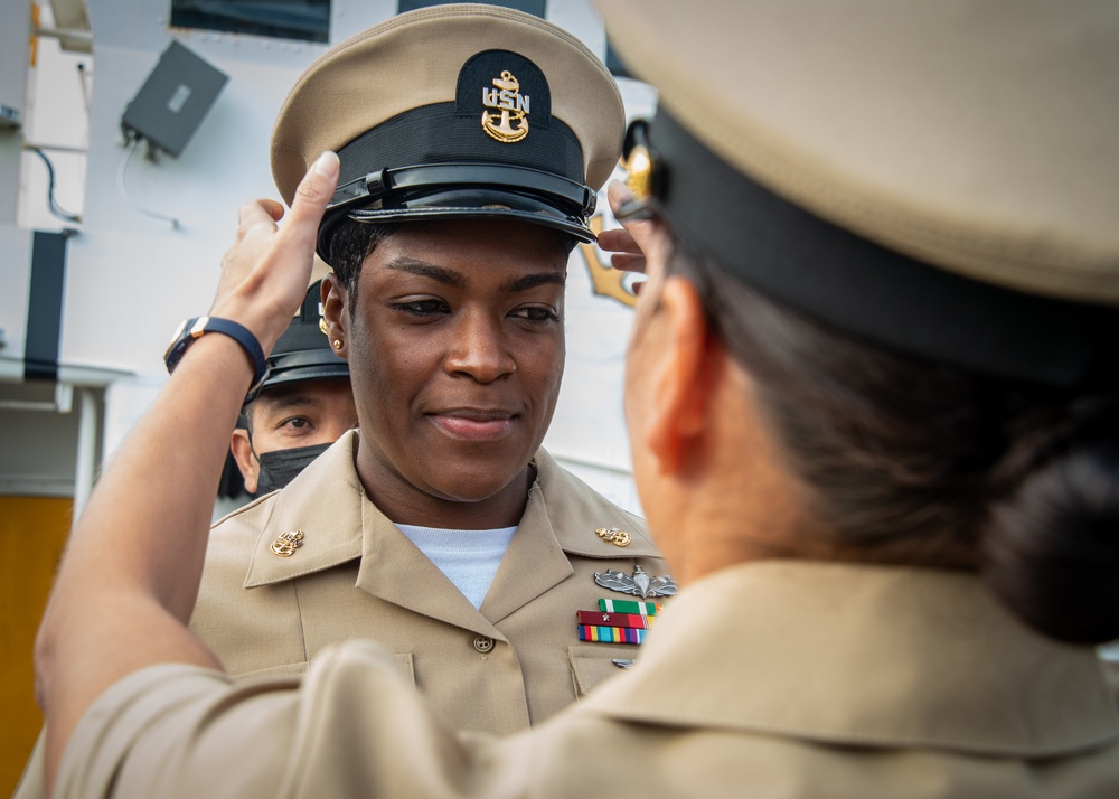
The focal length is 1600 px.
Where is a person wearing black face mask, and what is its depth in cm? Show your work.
Pixel: (294, 406)
Edge pixels: (259, 496), (319, 283)
Apparent size = √((319 − 259)² + (496 − 283)²) = 221 px
Physical size ≈ 25.6 cm
Depth = focal length × physical size ÷ apparent size = 1600 × 25.6 ÷ 221 = 185.3 cm
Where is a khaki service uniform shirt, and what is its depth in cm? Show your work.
Pixel: (416, 597)
Edge pixels: (40, 735), (667, 601)
Apparent size = √((667 − 40)² + (735 − 601)²) = 641 px
Physical size ≈ 47.5 cm
Depth = focal length × physical size ÷ apparent size = 1600 × 47.5 ÷ 641 = 118.6 cm
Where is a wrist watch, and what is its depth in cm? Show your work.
Pixel: (226, 329)
Edge pixels: (175, 331), (268, 363)
Apparent size = √((268 − 175)² + (363 − 331)²) = 98 px
Physical size ≈ 6.1 cm
Depth = focal length × physical size ÷ apparent size = 1600 × 6.1 ÷ 98 = 99.6 cm
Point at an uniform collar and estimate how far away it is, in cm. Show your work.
Pixel: (406, 565)
Edge pixels: (262, 532), (655, 548)
Apparent size = √((655 − 262)² + (548 − 532)²) = 393 px
Physical size ≈ 30.3 cm
Depth = focal length × physical size ÷ apparent size = 1600 × 30.3 ÷ 393 = 123.4 cm
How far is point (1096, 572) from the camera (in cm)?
75.0
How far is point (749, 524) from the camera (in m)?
0.813
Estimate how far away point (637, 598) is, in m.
1.273
